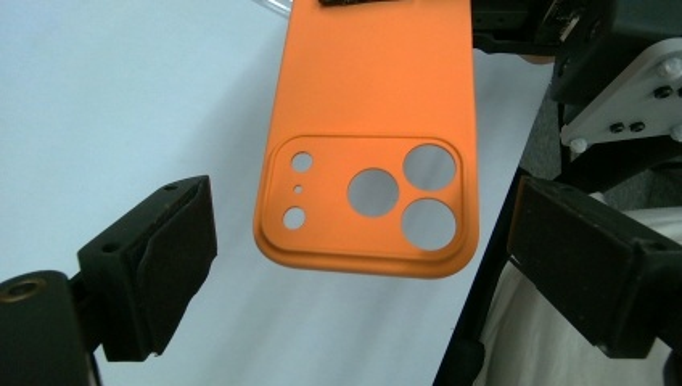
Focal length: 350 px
The camera depth at the spot at (484,47) is 16.5 cm.
As for the spot at (78,57) and the spot at (464,68), the farther away is the spot at (78,57).
The spot at (10,184) has a depth from the camera of 22.4 cm.
The estimated depth of the spot at (24,49) from the camera is 25.1 cm.
The straight-line distance between the spot at (78,57) and the spot at (346,266) is 27.4 cm.
Comparing how far the spot at (346,266) and the spot at (68,271) are from the camera, the nearer is the spot at (346,266).
The segment joining the spot at (484,47) and the spot at (24,49) has a length of 31.1 cm.
